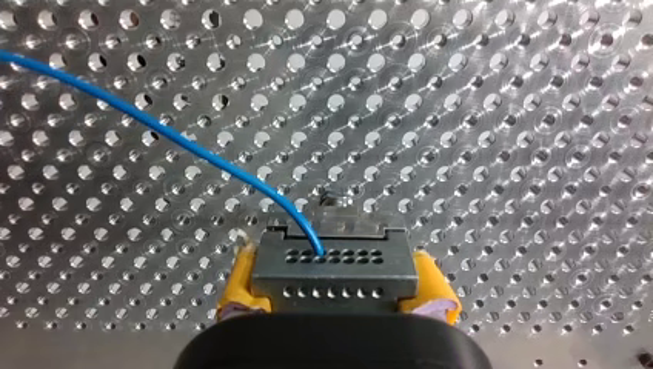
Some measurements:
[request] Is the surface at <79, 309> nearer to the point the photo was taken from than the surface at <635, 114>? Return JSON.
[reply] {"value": false}
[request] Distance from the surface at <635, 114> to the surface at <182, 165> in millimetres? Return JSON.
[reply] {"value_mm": 242}
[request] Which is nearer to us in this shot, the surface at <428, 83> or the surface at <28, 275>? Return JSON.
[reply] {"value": "surface at <428, 83>"}
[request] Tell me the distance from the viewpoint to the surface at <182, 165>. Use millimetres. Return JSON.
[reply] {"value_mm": 258}
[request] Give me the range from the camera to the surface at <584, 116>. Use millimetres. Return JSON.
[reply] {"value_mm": 242}
